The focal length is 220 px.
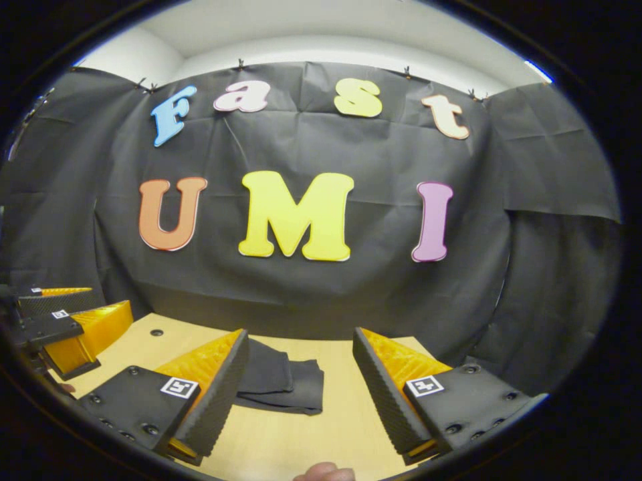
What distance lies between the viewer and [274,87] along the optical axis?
0.658 m

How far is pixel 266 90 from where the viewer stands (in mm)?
651

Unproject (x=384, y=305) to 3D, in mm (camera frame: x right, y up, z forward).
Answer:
(228, -256, 700)

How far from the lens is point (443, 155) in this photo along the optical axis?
0.684 meters

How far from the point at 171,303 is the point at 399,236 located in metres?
0.913

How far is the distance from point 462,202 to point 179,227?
3.469 feet

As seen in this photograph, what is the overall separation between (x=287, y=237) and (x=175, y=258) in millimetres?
440

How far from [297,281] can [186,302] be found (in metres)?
0.458

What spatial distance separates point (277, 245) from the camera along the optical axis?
0.672 m

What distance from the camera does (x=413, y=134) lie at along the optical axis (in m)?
0.683

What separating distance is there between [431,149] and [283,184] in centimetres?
58.2

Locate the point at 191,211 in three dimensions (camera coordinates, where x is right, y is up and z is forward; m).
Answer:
(-0.454, 0.121, 0.655)

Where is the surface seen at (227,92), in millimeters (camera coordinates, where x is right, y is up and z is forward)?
(-371, 724, 639)

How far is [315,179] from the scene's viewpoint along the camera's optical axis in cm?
66.7

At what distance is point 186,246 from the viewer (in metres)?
0.662

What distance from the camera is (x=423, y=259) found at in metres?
0.678

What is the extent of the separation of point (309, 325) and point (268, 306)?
0.166 m

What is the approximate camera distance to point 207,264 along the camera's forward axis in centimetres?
66.7
